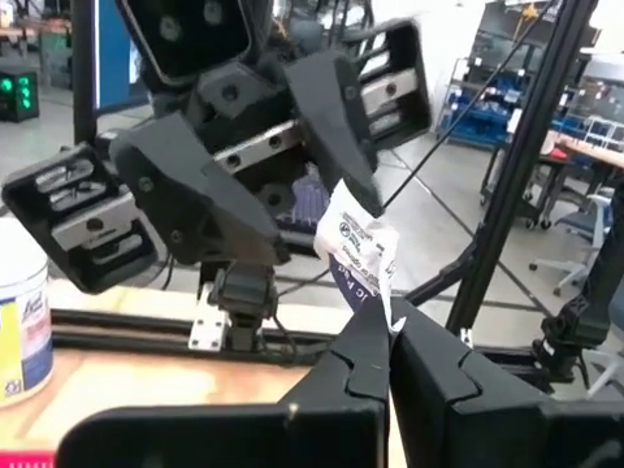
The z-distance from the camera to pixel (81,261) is 18 cm.
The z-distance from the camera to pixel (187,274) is 224 cm.
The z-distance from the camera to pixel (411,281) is 280 cm.
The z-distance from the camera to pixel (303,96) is 16 cm.
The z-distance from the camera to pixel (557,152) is 386 cm.
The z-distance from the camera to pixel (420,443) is 7 cm.
